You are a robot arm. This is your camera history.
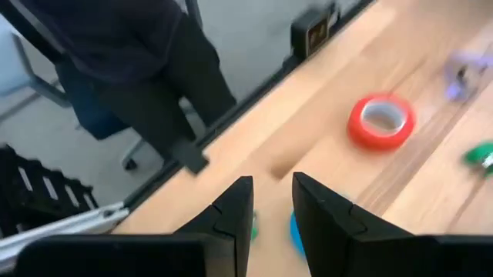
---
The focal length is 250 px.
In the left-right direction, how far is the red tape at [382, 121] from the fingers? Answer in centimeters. 14 to the right
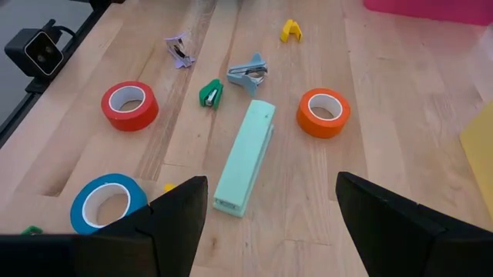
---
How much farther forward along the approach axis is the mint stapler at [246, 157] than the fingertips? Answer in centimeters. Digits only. 12
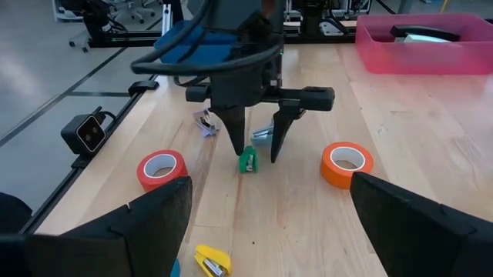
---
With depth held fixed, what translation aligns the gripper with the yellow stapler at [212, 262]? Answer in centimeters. 4 to the left, 14 down
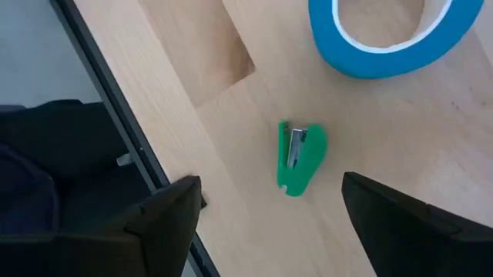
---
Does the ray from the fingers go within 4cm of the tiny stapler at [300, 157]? yes
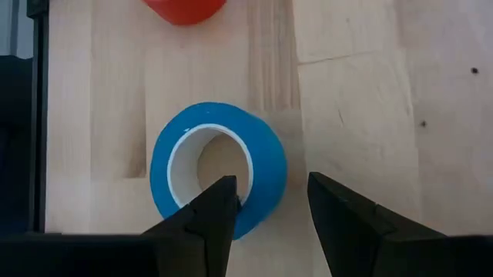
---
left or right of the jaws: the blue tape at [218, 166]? left
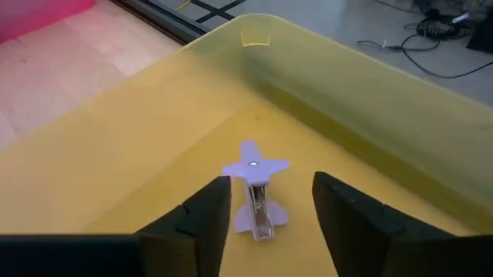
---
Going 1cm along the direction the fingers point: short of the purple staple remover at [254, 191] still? yes
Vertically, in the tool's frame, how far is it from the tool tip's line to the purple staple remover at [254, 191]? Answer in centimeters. 2 down
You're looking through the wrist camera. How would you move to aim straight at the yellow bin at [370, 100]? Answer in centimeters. 6 to the right, 3 up
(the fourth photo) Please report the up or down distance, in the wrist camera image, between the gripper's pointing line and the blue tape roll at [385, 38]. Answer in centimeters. 6 up
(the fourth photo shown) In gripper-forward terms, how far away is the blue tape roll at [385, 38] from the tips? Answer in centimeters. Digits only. 3
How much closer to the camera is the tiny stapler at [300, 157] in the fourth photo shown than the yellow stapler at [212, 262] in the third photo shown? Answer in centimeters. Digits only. 11
